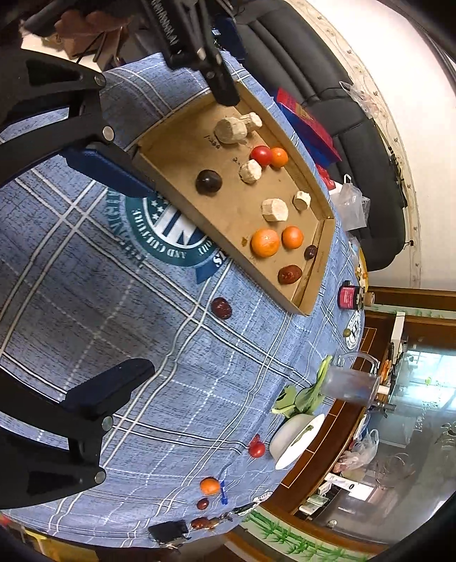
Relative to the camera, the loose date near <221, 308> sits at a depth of 231 millimeters.
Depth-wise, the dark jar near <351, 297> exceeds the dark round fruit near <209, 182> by 216 millimeters.
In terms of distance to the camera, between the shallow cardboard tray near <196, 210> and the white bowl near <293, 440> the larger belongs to the white bowl.
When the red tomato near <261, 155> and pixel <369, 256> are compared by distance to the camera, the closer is the red tomato near <261, 155>.
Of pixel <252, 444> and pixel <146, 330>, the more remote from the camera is pixel <252, 444>.
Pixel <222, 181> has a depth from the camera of 234 millimeters.
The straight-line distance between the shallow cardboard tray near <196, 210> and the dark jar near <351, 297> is 417 millimeters.
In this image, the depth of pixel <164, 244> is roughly 198 millimeters.
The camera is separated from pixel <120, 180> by 82 millimeters.
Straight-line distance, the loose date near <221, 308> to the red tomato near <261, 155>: 200 millimeters.
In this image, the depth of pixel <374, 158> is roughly 748 millimeters.
